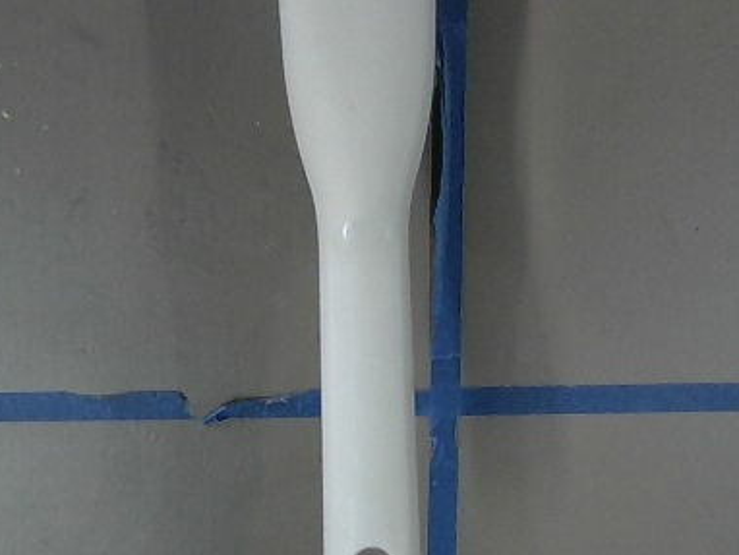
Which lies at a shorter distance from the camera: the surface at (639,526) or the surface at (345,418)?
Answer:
The surface at (345,418)
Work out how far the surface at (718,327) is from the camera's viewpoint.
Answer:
About 29.2 centimeters
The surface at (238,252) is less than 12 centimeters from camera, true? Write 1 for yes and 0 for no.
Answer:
0
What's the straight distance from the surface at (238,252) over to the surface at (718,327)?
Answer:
About 15.6 centimeters
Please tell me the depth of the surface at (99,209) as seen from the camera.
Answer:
About 27.7 centimeters
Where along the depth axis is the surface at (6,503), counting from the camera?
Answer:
About 29.2 centimeters
